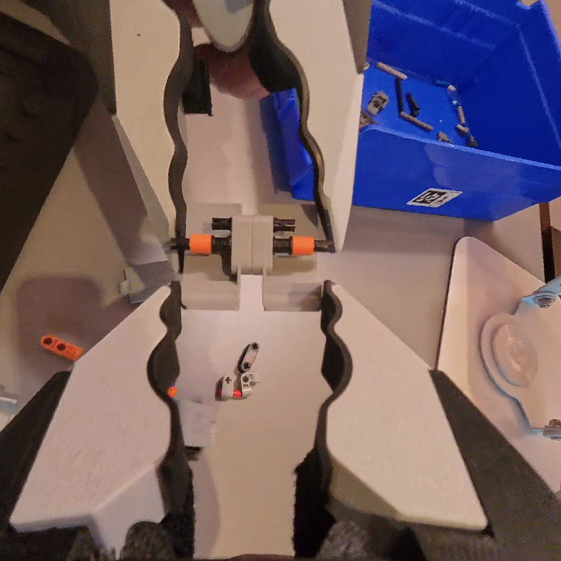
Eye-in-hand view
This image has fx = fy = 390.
Question: How much farther from the camera is the surface at column 252, row 441 than the surface at column 321, row 462, in metres?
Answer: 0.186 m.

Question: Find the distance between the surface at column 26, row 472 and the camera. Use metres.
Answer: 0.061 m.

Question: Taking the surface at column 116, row 389 as the reference, how far behind it is the surface at column 308, row 186 in depth, in metres?
Answer: The surface at column 308, row 186 sits 0.250 m further back.

Question: camera to the surface at column 407, row 49 distance pls
Use metres.
Answer: The depth is 0.469 m.

Question: How far is the surface at column 154, row 180 from me, looking through this camera, in metres?
Answer: It's 0.153 m away.

Question: Say how far the surface at column 252, row 441 is from the surface at column 154, row 180. Use metres.
Answer: 0.185 m

